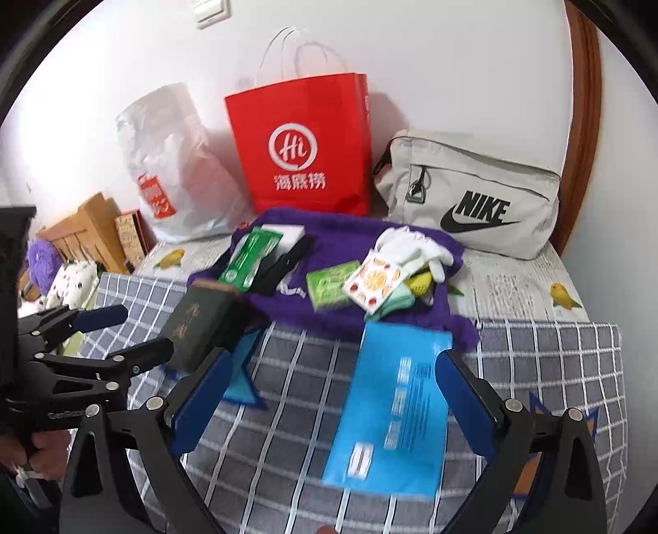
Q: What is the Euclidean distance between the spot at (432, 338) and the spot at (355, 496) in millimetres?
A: 166 mm
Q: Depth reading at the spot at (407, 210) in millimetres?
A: 390 mm
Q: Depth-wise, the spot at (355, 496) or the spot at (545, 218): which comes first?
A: The spot at (355, 496)
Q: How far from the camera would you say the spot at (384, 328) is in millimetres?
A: 233 mm
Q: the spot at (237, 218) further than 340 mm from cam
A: Yes
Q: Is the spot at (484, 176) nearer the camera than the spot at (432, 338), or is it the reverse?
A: The spot at (432, 338)
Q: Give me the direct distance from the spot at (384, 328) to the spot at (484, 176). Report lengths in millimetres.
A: 297 mm
